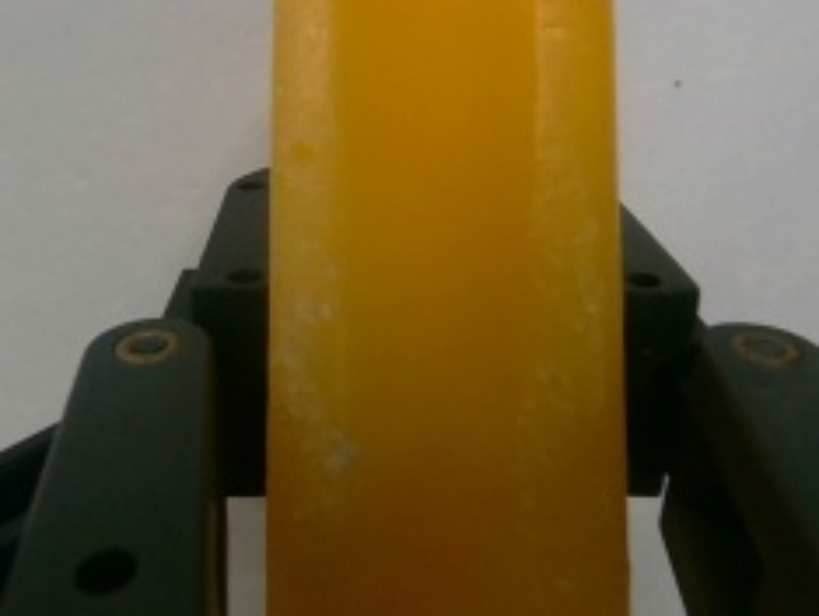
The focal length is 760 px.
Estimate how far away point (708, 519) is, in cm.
7.4
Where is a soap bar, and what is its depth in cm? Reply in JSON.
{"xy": [442, 449], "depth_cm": 7.0}
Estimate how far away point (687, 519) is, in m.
0.078
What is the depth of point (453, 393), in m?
0.070
